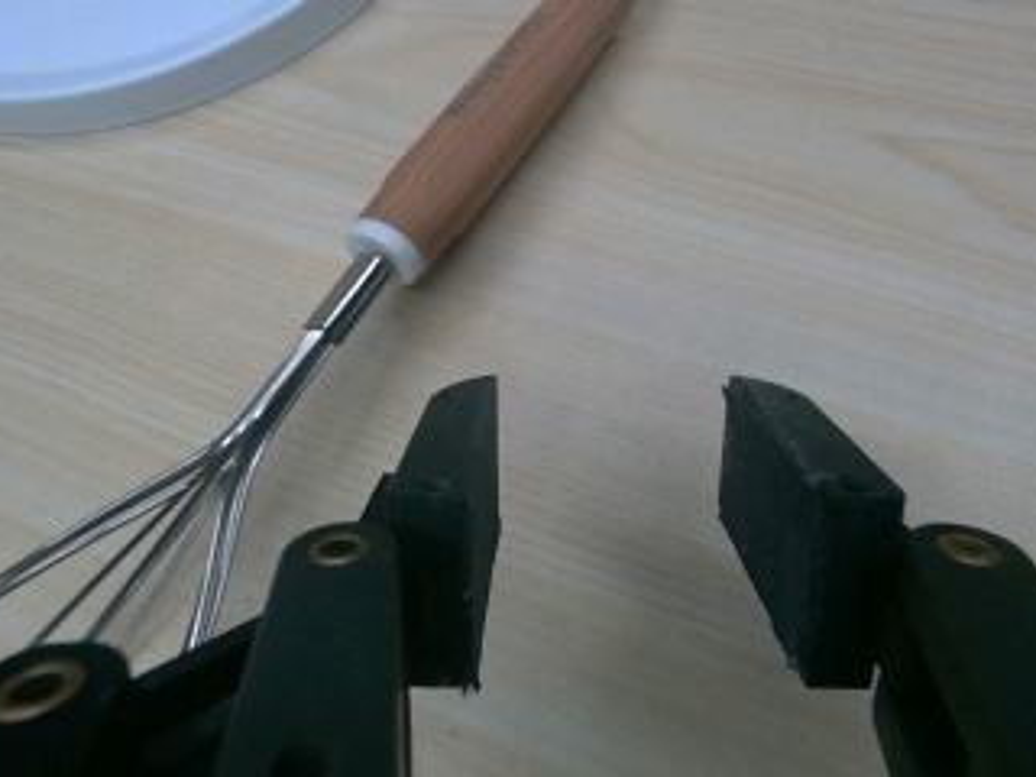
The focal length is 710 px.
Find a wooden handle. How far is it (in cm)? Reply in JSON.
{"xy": [461, 160], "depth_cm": 15.0}
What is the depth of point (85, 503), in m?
0.151
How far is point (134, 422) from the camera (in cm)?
15.7
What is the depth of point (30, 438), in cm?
15.9
